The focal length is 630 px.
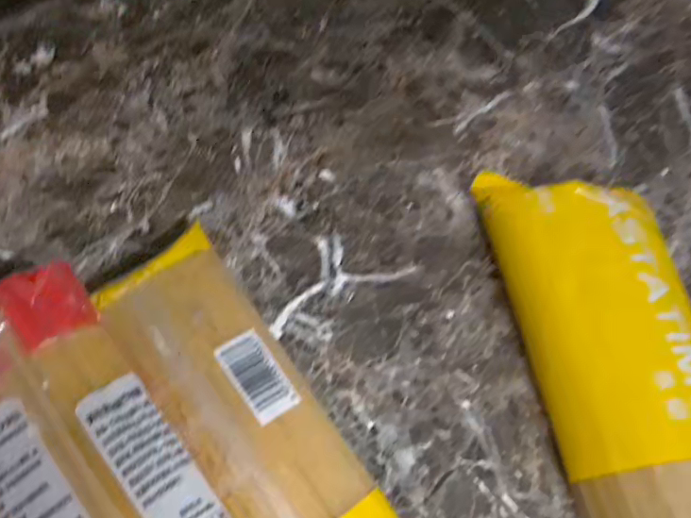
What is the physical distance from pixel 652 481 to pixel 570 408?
42 millimetres

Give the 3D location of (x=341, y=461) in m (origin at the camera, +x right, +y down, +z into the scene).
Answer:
(-0.003, 0.082, 0.276)

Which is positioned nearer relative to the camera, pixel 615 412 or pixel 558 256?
pixel 615 412

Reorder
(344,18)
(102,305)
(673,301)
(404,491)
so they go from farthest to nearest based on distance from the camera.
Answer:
1. (344,18)
2. (673,301)
3. (404,491)
4. (102,305)

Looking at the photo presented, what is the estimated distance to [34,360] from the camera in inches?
9.18

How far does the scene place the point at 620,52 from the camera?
1.546 ft

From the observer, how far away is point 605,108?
44.7 centimetres

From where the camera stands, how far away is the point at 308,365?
0.317 meters

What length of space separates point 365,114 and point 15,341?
0.240 m

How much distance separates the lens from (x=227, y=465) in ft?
0.831

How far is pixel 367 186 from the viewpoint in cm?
37.5

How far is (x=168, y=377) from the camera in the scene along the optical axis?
0.862ft

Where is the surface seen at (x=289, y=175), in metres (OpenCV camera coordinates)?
(-0.034, -0.042, 0.364)

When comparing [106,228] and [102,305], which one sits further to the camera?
[106,228]

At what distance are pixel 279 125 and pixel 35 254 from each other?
155 mm

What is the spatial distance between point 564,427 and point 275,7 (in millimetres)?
278

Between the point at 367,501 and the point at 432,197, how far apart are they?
172 mm

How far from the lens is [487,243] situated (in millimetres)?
379

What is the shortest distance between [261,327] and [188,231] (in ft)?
0.232

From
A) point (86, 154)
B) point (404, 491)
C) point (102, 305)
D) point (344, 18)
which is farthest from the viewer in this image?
point (344, 18)

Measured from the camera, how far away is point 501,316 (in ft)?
1.185

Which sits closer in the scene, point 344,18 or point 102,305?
point 102,305

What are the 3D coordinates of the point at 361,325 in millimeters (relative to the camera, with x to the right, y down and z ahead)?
(5, 32, 335)
